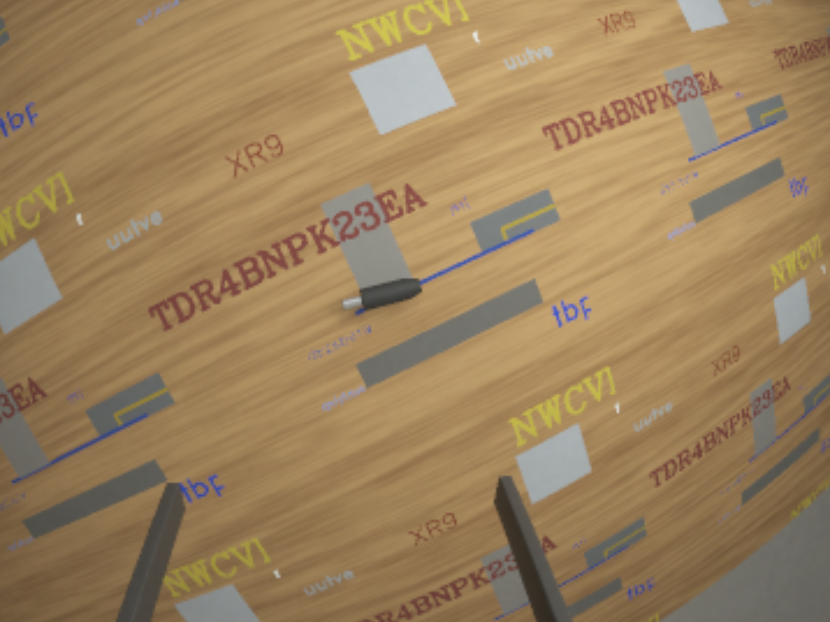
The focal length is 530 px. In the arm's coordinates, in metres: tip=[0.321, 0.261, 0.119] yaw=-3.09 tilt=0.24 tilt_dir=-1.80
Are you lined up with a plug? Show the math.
Plug: at (386, 293)
Where the gripper would land: (318, 366)
Error right in the image ≈ 0.035 m
Error up in the image ≈ 0.039 m
Image right, in the arm's axes = (cos(yaw), sin(yaw)) = (cos(-3.09), sin(-3.09)) = (-0.999, -0.052)
Image up, in the arm's axes = (-sin(yaw), cos(yaw)) = (0.052, -0.999)
Move = error right × image right + error up × image up = 0.035 × (-0.999, -0.052) + 0.039 × (0.052, -0.999) = (-0.033, -0.041) m
Goal = tip + move = (0.321, 0.261) + (-0.033, -0.041) = (0.288, 0.220) m
Length of the move = √((-0.033)² + (-0.041)²) = 0.053 m
Lined up (within 0.02 m)? 0.053 ≥ 0.02, so no
